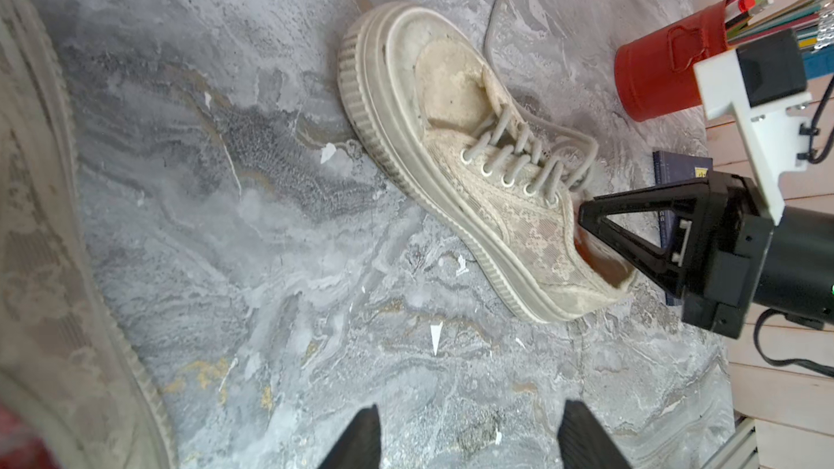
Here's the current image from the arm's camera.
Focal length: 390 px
If you scatter-plot the objects' pixel coordinates on matplotlib's default y-up axes without inverting them, which of the shoe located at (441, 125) or the beige sneaker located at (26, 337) is plotted higher?
The beige sneaker
Would shifting the gripper slightly leftward, as seen by the camera, bring it nearer to the beige sneaker?
Yes
Horizontally in the camera view, the space between the shoe and the beige sneaker lies on which side of the beige sneaker, left or right?
Right
Pushing a blind up over this picture from the bottom, which disappears first: the beige sneaker or the shoe?
The beige sneaker
When rendering a z-buffer whose values increase with distance from the camera, which has the smaller value, the beige sneaker or the shoe?
The beige sneaker
If the rule is 'grab the shoe unless it is farther from the camera than the beige sneaker', should the shoe be grabbed?
No
